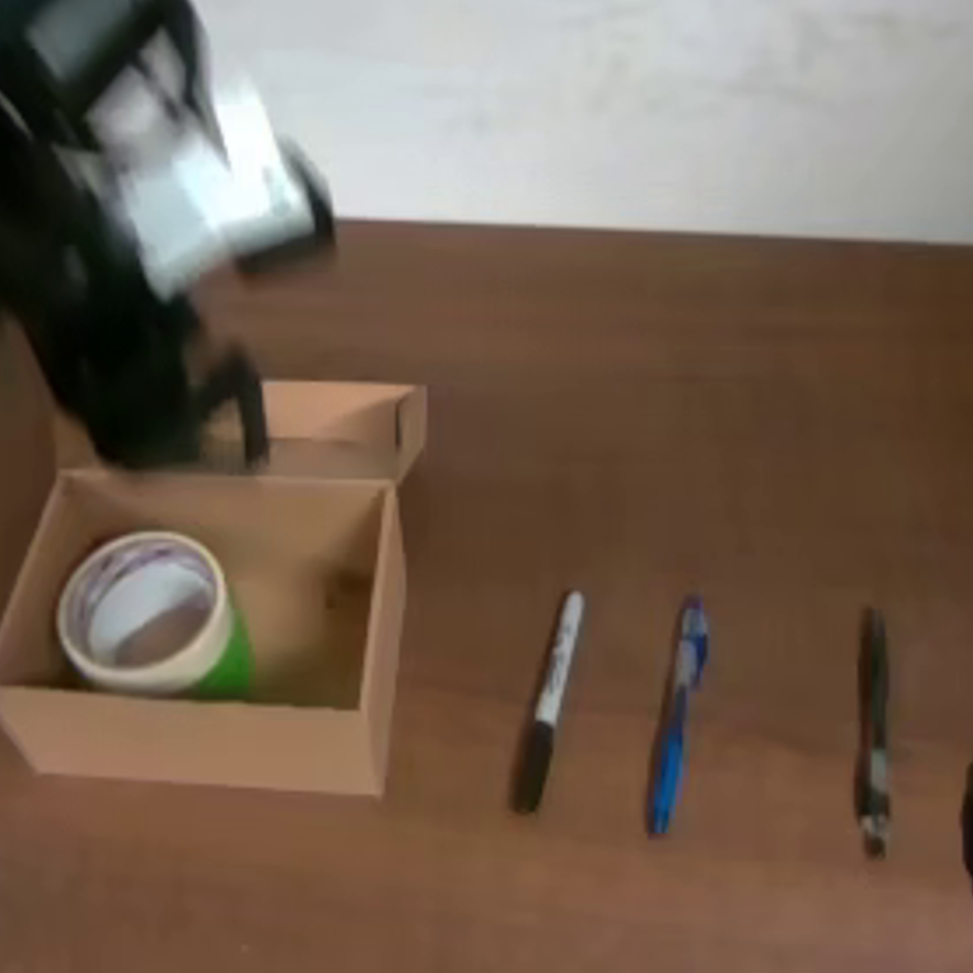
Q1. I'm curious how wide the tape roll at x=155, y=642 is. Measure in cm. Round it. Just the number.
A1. 10

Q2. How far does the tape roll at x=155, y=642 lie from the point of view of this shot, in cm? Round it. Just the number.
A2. 64

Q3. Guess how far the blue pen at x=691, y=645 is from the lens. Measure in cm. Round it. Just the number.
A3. 65

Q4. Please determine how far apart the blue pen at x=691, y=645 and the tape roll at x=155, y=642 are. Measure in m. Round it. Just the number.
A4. 0.30

